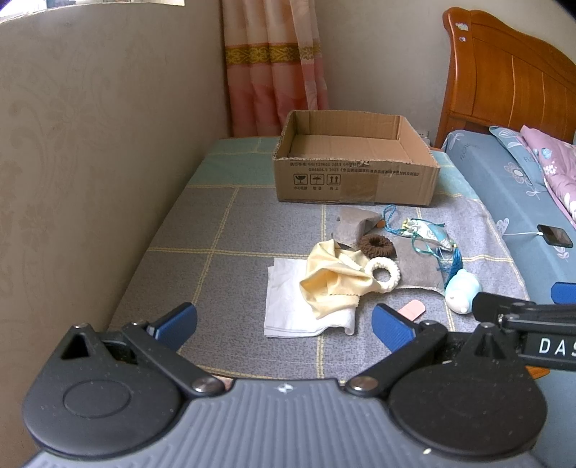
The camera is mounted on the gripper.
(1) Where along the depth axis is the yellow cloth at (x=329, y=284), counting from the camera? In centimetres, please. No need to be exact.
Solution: Roughly 28 cm.
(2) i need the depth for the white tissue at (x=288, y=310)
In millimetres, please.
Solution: Roughly 282 mm.
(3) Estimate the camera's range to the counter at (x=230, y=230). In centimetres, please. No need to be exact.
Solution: Roughly 39 cm.
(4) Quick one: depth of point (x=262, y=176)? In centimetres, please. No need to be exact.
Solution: Roughly 48 cm.
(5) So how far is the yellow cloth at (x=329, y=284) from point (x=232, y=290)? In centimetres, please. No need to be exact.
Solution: Roughly 11 cm.
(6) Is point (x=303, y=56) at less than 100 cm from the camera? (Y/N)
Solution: Y.
